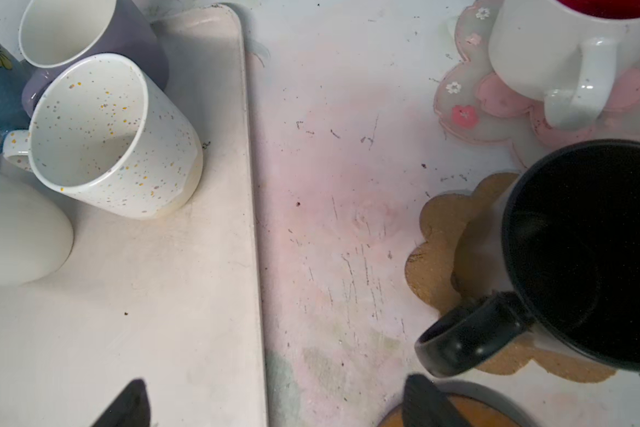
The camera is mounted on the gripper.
Look at the black mug at (629, 262). Is the tray at (134, 353) farther from the camera than that, or closer?
farther
To end up at the tray at (134, 353), should the black mug at (629, 262) be nudged left or right?
left
Image question: is the black mug at (629, 262) up or down from the tray at (134, 353)?
up
